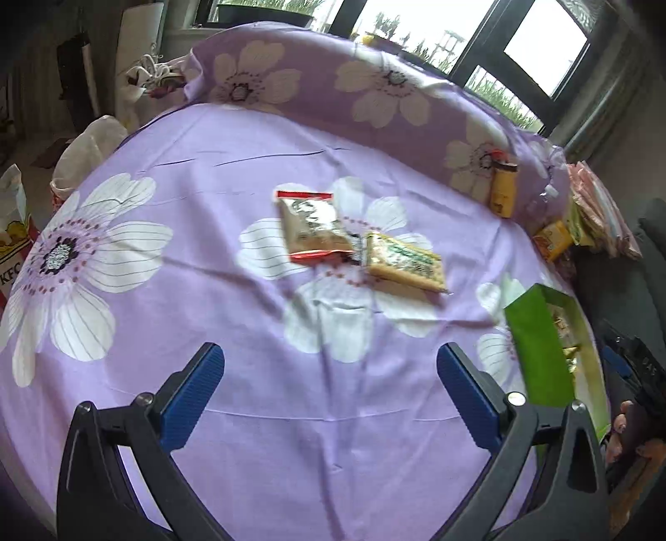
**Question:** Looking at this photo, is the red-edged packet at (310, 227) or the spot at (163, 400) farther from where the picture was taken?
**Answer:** The red-edged packet at (310, 227).

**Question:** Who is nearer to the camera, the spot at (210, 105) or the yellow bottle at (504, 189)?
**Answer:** The spot at (210, 105).

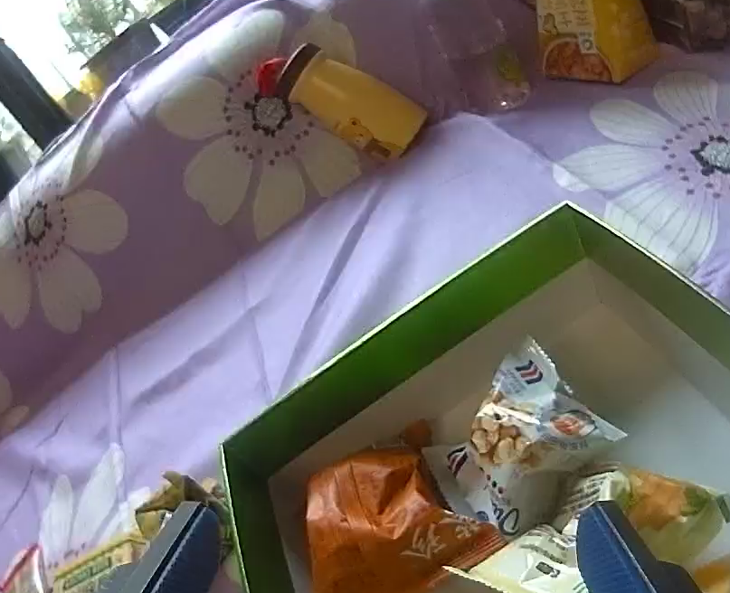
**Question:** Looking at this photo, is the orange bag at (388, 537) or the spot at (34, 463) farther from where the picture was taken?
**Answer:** The spot at (34, 463).

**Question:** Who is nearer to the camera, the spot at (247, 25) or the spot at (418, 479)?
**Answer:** The spot at (418, 479).

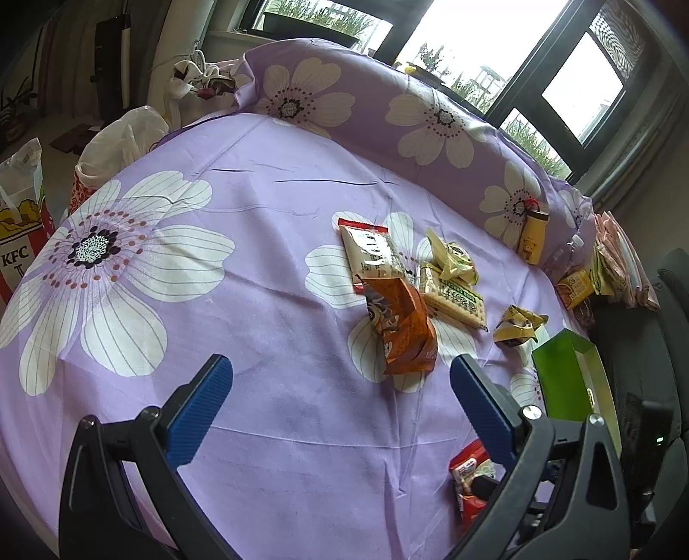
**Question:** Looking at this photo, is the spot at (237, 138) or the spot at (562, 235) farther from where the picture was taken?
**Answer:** The spot at (562, 235).

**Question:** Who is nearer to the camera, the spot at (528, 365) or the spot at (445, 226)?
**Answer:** The spot at (528, 365).

